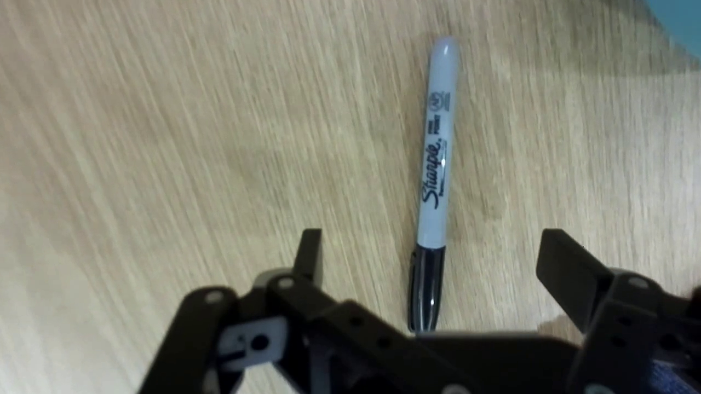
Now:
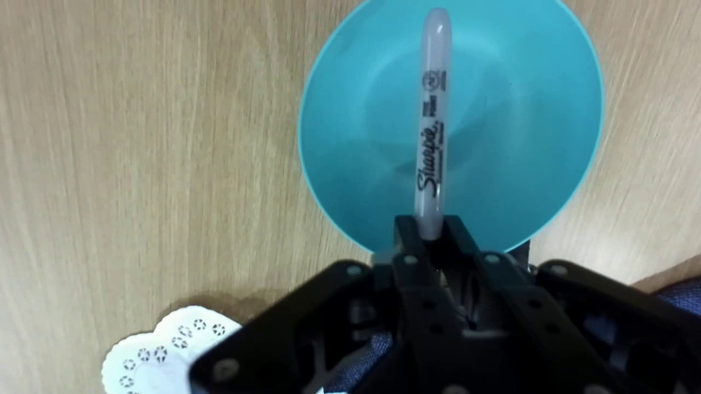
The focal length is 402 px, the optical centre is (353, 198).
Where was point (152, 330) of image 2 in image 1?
out of view
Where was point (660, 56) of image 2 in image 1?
out of view
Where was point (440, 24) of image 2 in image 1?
moved
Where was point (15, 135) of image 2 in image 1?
[121, 203]
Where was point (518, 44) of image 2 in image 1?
out of view
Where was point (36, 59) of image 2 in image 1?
[114, 71]
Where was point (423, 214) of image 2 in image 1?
moved
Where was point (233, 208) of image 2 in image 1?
[466, 202]
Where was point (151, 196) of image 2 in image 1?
[334, 228]
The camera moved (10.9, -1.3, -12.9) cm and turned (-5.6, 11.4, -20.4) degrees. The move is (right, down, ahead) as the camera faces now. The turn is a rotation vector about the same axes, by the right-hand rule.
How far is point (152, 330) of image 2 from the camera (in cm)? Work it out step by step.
In image 1: out of view, so can't triangulate
Depth: about 35.5 cm
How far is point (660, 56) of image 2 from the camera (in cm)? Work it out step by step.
In image 1: out of view, so can't triangulate
Depth: about 29.8 cm
